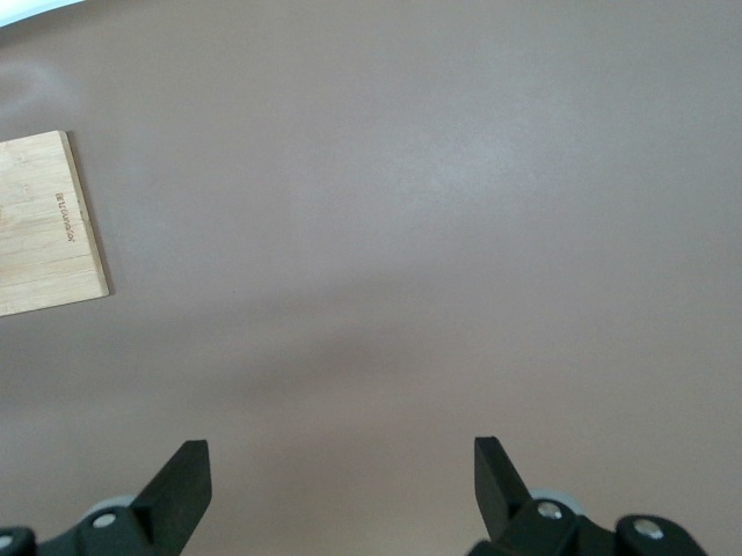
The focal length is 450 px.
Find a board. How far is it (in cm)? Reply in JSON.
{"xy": [50, 260], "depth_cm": 63.4}
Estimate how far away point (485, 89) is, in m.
0.585
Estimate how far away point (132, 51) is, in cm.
60.5
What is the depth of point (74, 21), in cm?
60.4
